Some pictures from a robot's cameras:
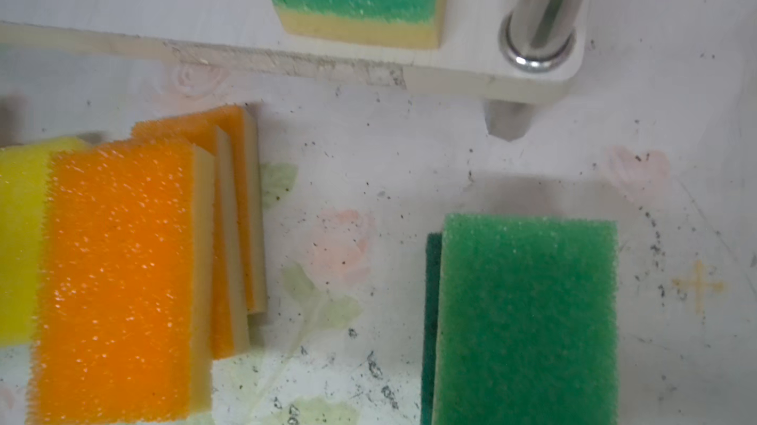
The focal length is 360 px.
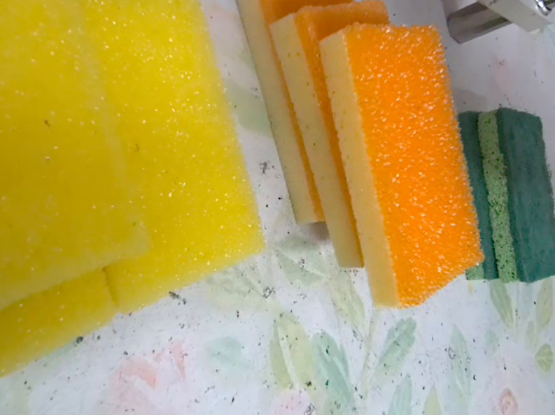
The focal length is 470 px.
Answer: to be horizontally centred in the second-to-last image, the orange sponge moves right.
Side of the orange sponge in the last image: right.
